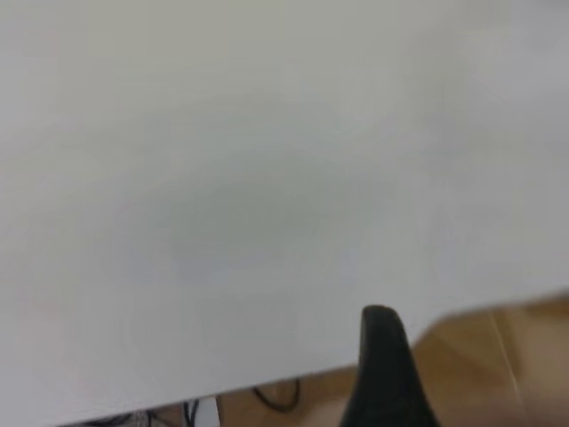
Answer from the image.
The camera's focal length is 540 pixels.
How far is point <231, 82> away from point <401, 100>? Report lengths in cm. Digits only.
17.4
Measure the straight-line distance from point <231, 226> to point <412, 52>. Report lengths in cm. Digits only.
26.2
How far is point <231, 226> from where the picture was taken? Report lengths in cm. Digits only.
51.0
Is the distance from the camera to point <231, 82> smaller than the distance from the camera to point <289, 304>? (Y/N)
N
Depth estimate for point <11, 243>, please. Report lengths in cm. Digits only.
51.1
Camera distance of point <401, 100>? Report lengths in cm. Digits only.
54.9
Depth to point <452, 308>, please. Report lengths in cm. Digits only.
47.7
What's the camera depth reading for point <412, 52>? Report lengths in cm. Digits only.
56.8
